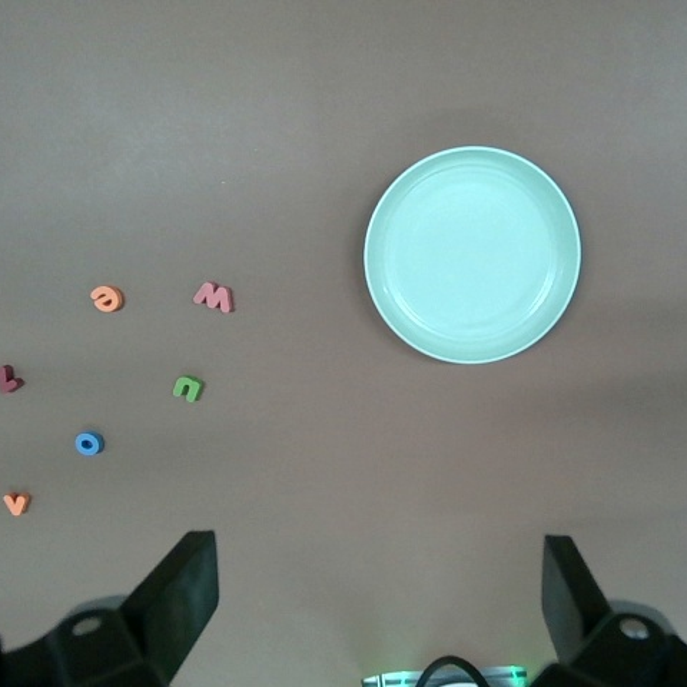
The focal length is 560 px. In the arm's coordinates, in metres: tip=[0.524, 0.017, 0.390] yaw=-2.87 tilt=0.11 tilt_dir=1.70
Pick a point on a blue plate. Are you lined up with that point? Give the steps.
Blue plate: pixel (473, 236)
Where the gripper would land: (412, 317)
Gap right in the image ≈ 0.058 m
Gap up in the image ≈ 0.076 m
Image right, in the arm's axes = (cos(yaw), sin(yaw)) = (cos(-2.87), sin(-2.87)) = (-0.963, -0.268)
Image up, in the arm's axes = (-sin(yaw), cos(yaw)) = (0.268, -0.963)
Move = gap right × image right + gap up × image up = 0.058 × (-0.963, -0.268) + 0.076 × (0.268, -0.963) = (-0.035, -0.089) m
Goal = tip + move = (0.524, 0.017) + (-0.035, -0.089) = (0.489, -0.072) m
Length of the move = √((-0.035)² + (-0.089)²) = 0.096 m
Lined up (within 0.02 m)? 0.096 ≥ 0.02, so no
